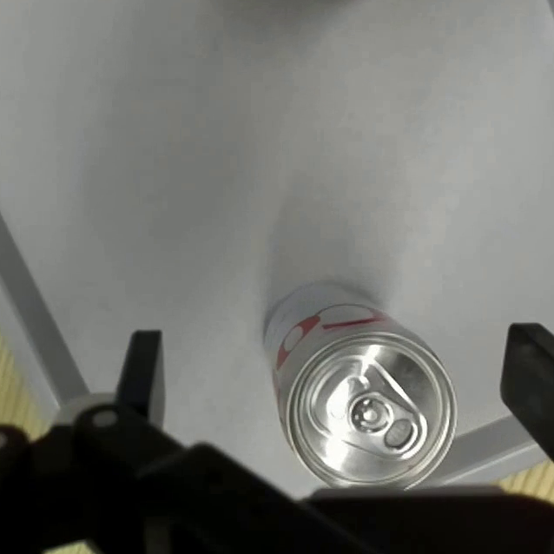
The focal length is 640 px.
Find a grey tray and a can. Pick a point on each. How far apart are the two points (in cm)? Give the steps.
Grey tray: pixel (203, 141), depth ~ 29.6 cm
Can: pixel (366, 397), depth ~ 21.0 cm
Offset across the image ~ 11.8 cm
Depth offset = 29.6 - 21.0 = 8.6 cm
Total distance = sqrt(offset across the image**2 + depth offset**2) = sqrt(11.8**2 + 8.6**2) = 14.6 cm
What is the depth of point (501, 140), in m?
0.295
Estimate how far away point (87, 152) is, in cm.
29.7
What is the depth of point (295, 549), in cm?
7.7
